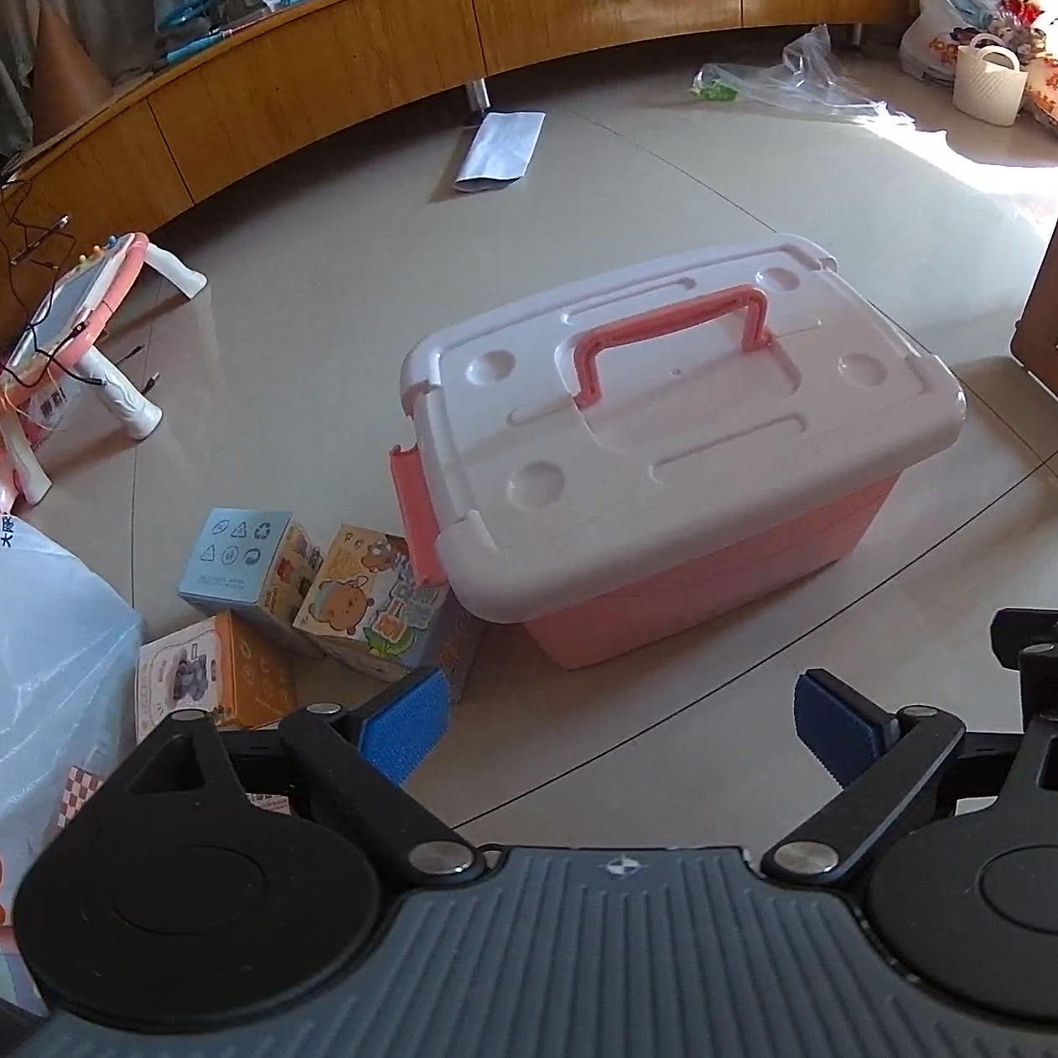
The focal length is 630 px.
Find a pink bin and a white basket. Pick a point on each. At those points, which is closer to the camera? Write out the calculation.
Pink bin: pixel (643, 447), depth: about 28.7 cm
White basket: pixel (987, 87), depth: about 80.8 cm
Compare the depths: 28.7 < 80.8
Closer: pink bin
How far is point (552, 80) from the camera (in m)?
1.02
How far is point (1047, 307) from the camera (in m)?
0.44
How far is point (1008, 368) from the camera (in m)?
0.51
